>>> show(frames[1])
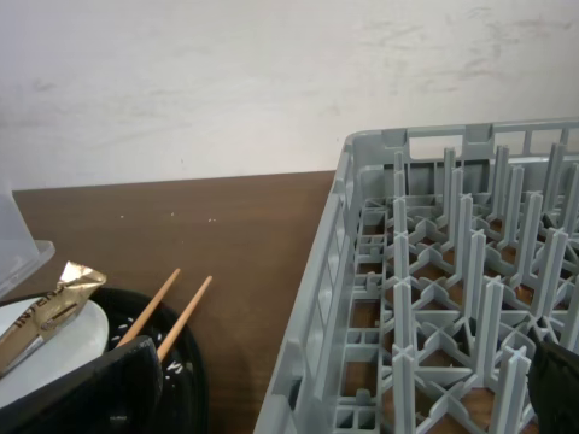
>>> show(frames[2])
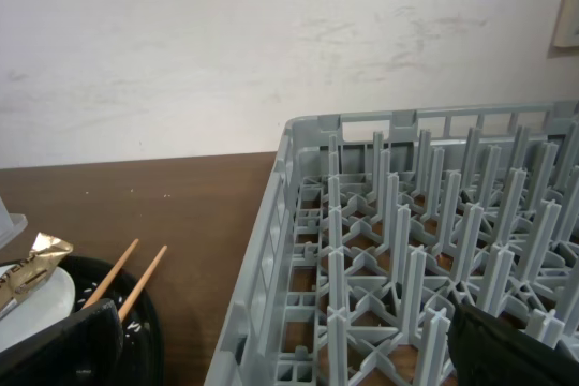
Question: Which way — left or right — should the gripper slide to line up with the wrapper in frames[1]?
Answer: left

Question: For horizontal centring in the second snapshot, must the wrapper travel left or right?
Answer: right

